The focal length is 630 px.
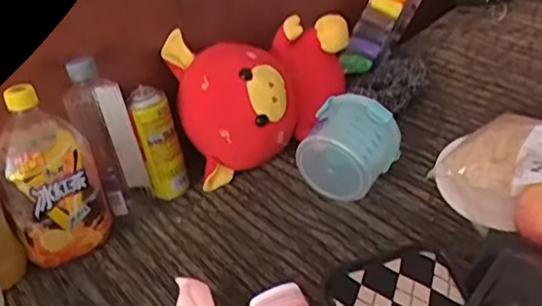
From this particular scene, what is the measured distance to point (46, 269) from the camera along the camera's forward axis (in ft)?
2.252

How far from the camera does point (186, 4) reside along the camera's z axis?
0.744 metres

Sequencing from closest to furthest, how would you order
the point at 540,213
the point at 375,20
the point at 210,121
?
the point at 540,213 < the point at 210,121 < the point at 375,20

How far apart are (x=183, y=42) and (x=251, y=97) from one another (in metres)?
0.115

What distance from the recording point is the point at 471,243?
62.6 centimetres

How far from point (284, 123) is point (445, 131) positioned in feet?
0.665

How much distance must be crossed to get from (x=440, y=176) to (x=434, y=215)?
4.3 cm

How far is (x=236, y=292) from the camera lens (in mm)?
627

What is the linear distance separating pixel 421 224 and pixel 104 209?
35.0cm

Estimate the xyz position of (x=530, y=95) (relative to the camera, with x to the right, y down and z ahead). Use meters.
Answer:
(0.328, -0.073, 0.796)

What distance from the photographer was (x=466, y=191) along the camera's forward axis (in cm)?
67.0

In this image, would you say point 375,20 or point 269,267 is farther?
point 375,20

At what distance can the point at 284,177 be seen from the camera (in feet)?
2.488

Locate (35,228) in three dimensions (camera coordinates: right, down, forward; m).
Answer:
(-0.249, 0.079, 0.660)

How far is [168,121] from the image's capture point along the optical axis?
2.395ft

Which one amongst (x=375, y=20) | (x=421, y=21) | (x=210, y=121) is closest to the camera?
(x=210, y=121)

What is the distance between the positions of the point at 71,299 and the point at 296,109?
33.5 cm

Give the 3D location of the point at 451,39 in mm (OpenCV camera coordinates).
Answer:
(264, -166, 917)

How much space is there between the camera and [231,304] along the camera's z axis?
619 millimetres

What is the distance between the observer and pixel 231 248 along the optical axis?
2.235 ft

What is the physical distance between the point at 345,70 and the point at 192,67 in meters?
0.243

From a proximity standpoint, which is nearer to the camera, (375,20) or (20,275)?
(20,275)

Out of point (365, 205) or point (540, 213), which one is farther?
point (365, 205)
